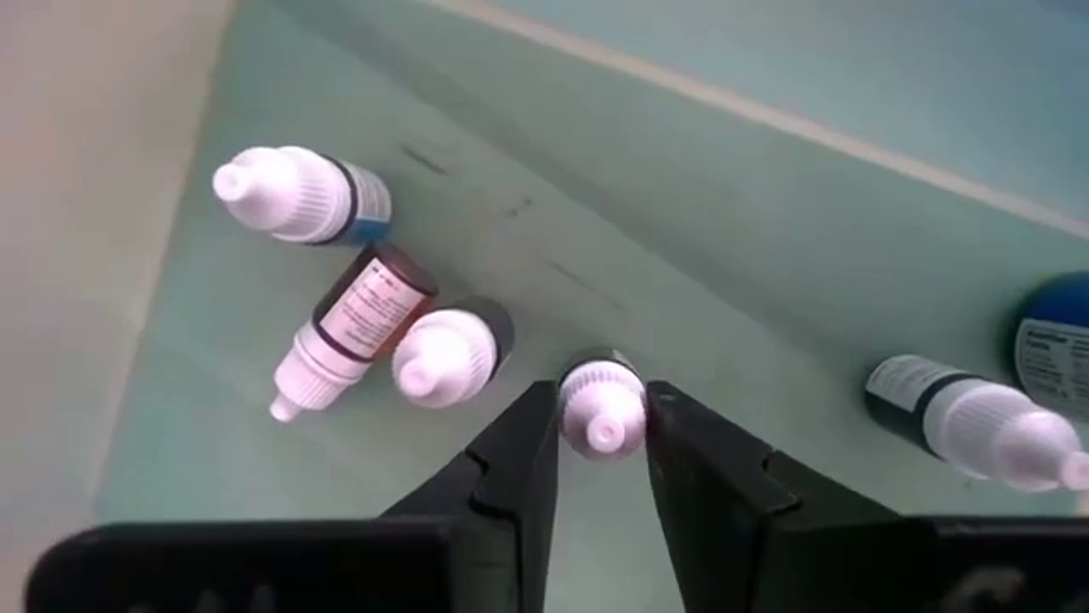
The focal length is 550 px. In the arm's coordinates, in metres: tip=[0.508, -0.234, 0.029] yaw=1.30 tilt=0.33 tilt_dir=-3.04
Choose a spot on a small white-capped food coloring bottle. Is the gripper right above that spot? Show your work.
Small white-capped food coloring bottle: at (599, 404)
Spot straight below the gripper: (601, 402)
Gap right in the image ≈ -0.001 m
Gap up in the image ≈ 0.002 m
Image right, in the arm's axes = (cos(yaw), sin(yaw)) = (cos(1.30), sin(1.30)) = (0.267, 0.964)
Image up, in the arm's axes = (-sin(yaw), cos(yaw)) = (-0.964, 0.267)
Move = gap right × image right + gap up × image up = -0.001 × (0.267, 0.964) + 0.002 × (-0.964, 0.267) = (-0.002, 0.000) m
New position = tip + move = (0.508, -0.234) + (-0.002, 0.000) = (0.506, -0.234) m
Length of the move = √((-0.002)² + 0.000²) = 0.002 m
Lined up (within 0.02 m)? 0.002 < 0.02, so yes
